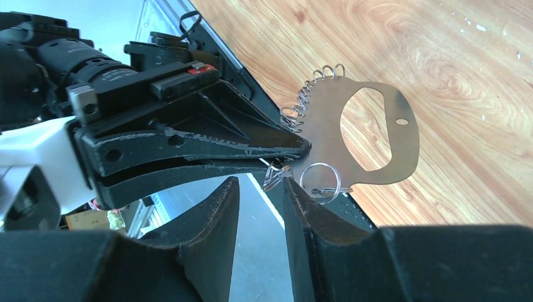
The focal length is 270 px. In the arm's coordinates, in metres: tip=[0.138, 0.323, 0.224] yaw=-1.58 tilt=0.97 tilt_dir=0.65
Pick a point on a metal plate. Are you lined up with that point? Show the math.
Metal plate: pixel (334, 89)
Going straight down, the gripper lands at: (386, 140)
Offset right in the picture: about -0.009 m
Offset up in the picture: about 0.053 m
Picture right, in the arm's axes = (cos(yaw), sin(yaw)) = (cos(-1.58), sin(-1.58)) = (-0.009, -1.000)
Picture up, in the arm's axes = (-sin(yaw), cos(yaw)) = (1.000, -0.009)
Move = offset right * picture right + offset up * picture up = -0.009 * (-0.009, -1.000) + 0.053 * (1.000, -0.009) = (0.053, 0.009) m
Target = tip + move = (0.138, 0.323) + (0.053, 0.009) = (0.191, 0.332) m
Length of the move = sqrt(0.053^2 + 0.009^2) = 0.054 m
Lined up (within 0.02 m)? 0.054 >= 0.02, so no
